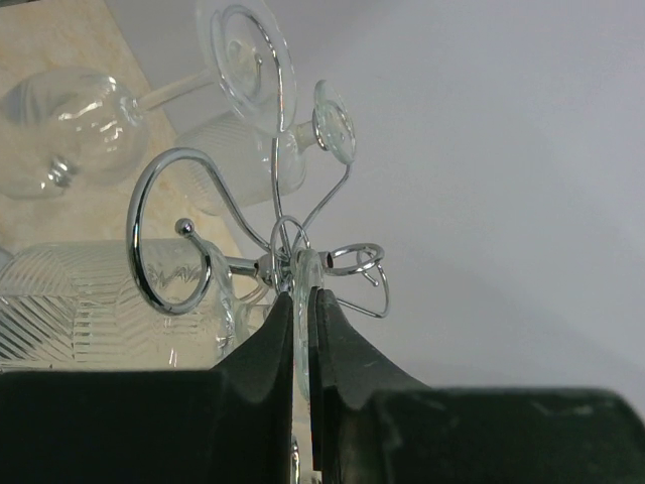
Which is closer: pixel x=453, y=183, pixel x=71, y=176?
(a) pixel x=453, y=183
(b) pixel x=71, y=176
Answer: (b)
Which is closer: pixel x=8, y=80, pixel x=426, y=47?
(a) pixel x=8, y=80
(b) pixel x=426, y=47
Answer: (a)
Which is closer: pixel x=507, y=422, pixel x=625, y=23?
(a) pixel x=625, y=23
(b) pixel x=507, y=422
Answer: (b)
